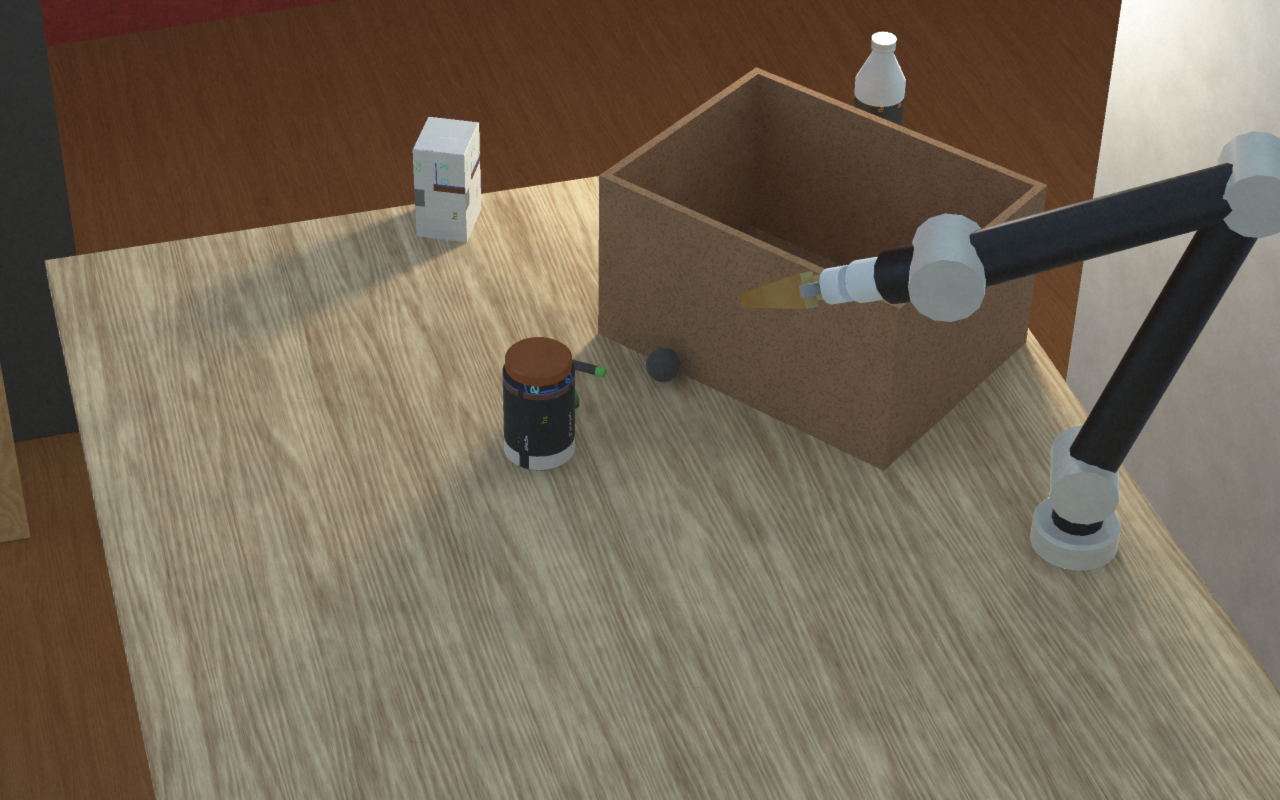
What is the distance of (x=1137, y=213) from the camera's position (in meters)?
2.42

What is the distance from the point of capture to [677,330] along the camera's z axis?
9.671 ft

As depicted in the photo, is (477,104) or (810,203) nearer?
(810,203)

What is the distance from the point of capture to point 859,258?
3.12 meters

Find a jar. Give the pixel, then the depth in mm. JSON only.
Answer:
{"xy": [539, 403], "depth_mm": 2774}

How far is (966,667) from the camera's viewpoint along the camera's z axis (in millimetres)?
2608

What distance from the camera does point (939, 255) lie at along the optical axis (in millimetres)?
2389

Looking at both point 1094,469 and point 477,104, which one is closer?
point 1094,469

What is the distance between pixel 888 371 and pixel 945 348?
4.42 inches

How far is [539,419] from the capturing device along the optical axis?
2.79 meters

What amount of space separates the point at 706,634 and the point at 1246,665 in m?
0.54

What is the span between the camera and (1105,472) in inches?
104.56

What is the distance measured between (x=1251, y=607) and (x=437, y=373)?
1111 millimetres

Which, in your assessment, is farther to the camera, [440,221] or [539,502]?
[440,221]

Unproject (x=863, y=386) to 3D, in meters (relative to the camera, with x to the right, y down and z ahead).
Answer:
(0.241, -0.015, 2.803)

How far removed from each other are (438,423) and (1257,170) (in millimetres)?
966

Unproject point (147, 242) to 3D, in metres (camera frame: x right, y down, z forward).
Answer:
(-0.900, -0.288, 4.753)

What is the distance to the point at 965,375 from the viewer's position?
2.93 meters
